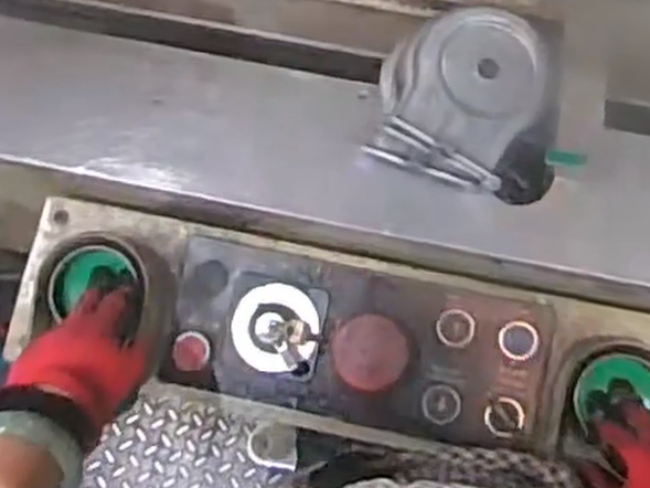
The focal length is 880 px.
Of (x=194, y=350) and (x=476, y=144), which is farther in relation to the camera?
(x=194, y=350)

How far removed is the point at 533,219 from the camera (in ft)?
2.308

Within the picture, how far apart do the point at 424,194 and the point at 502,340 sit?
13.2cm

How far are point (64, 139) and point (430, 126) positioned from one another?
29.4 centimetres

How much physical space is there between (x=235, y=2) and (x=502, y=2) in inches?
9.04

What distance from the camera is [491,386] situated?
27.28 inches

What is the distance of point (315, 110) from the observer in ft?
2.312

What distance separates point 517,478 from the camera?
0.554 metres

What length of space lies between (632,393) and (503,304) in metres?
0.123

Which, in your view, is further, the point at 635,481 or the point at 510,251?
the point at 510,251

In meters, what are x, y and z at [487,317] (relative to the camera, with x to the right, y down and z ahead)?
(0.131, 0.059, 0.709)

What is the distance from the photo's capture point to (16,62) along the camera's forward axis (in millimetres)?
708

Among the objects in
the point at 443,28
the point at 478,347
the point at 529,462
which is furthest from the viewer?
the point at 478,347

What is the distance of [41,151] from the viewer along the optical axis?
702 millimetres

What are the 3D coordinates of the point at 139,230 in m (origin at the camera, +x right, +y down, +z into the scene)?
(-0.152, -0.012, 0.738)

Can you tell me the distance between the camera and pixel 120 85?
27.56 inches

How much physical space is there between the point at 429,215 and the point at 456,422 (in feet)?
0.538

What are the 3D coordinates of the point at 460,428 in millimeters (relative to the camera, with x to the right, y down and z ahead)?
(106, 143, 689)

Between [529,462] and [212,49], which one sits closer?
[529,462]

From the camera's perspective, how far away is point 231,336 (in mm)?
713

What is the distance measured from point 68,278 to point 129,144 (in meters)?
0.119

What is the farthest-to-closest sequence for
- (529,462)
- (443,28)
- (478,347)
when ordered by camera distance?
(478,347) > (443,28) > (529,462)

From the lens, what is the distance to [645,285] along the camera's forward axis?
68.0 cm
